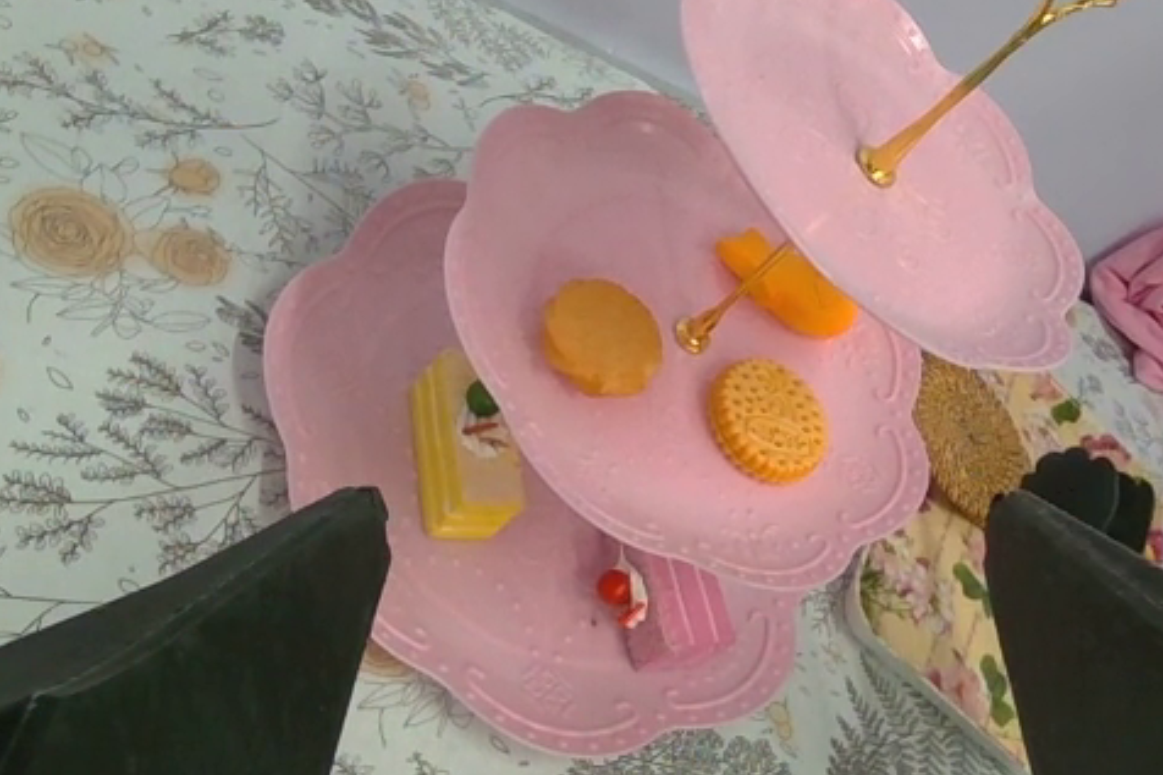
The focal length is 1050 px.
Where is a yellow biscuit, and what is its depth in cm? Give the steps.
Location: (763, 407)
Endpoints: (720, 374), (815, 469)
Size in the image = √((815 - 720)² + (469 - 374)²) = 134 px
Real size ≈ 4.7 cm
Distance from the camera = focal length × real size / size in the image = 1050 × 4.7 / 134 = 36.8 cm
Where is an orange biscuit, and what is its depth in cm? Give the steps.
Location: (599, 321)
Endpoints: (543, 337), (658, 337)
Size in the image = 658 - 543 = 115 px
Real size ≈ 3.9 cm
Distance from the camera = focal length × real size / size in the image = 1050 × 3.9 / 115 = 35.6 cm
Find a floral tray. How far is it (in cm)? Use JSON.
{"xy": [922, 597], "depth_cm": 54.5}
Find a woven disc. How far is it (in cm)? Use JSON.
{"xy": [958, 414], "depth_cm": 62.2}
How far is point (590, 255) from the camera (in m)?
0.374
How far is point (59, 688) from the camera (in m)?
0.078
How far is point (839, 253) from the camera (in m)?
0.276
